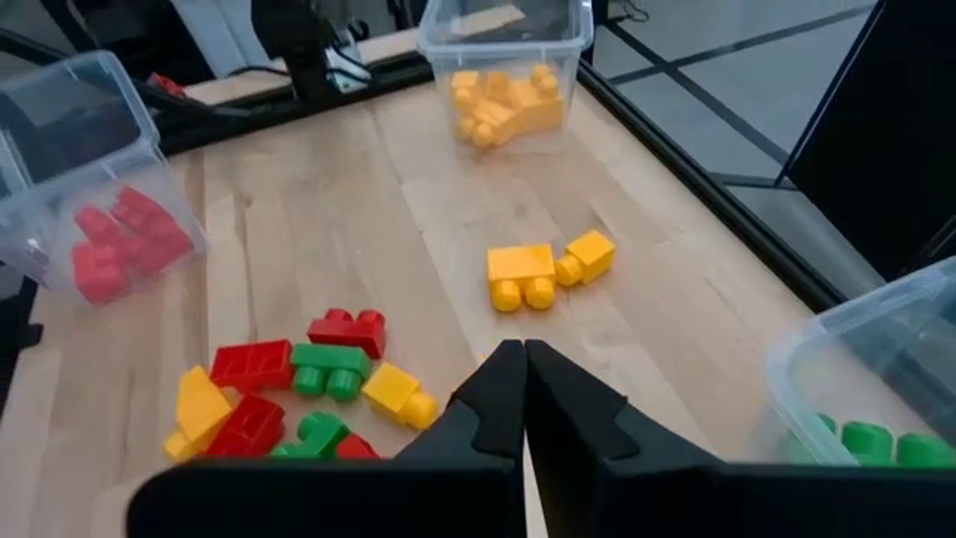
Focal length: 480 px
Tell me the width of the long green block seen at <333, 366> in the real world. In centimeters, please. approximately 4.0 cm
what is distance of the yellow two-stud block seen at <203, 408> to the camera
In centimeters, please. approximately 39.2 cm
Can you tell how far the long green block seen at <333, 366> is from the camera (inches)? approximately 16.0 in
